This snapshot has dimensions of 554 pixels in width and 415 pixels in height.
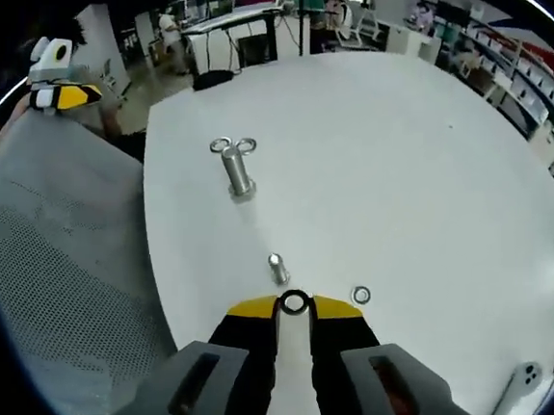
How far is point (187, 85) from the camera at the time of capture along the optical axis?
2.561m

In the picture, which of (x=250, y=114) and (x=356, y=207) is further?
(x=250, y=114)

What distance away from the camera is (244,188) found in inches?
9.02

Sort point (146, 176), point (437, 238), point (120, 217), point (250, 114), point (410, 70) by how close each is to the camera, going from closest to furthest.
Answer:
1. point (437, 238)
2. point (120, 217)
3. point (146, 176)
4. point (250, 114)
5. point (410, 70)

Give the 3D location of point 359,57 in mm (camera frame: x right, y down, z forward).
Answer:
(289, -541, 540)

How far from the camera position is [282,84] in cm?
41.2

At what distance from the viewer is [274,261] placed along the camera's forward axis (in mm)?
137

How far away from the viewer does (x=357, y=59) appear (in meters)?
0.525

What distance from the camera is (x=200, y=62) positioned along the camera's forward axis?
5.451 feet

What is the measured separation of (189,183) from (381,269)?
0.870 feet

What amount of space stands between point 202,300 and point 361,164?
25.9cm

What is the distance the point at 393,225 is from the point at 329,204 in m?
0.081

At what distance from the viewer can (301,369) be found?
0.462 feet

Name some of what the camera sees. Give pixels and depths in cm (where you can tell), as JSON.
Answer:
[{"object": "small stud", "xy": [277, 267], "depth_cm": 14.3}, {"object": "dark washer", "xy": [294, 302]}, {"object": "loose washer", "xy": [360, 294], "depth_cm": 17.3}, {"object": "large stud", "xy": [237, 171], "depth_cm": 20.6}]

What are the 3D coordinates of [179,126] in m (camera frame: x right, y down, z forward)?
(-0.201, -0.165, 0.362)

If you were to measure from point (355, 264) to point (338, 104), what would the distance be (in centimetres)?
30.3

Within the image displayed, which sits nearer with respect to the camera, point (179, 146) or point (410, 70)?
point (179, 146)

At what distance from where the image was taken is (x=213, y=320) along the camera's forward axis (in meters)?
0.172
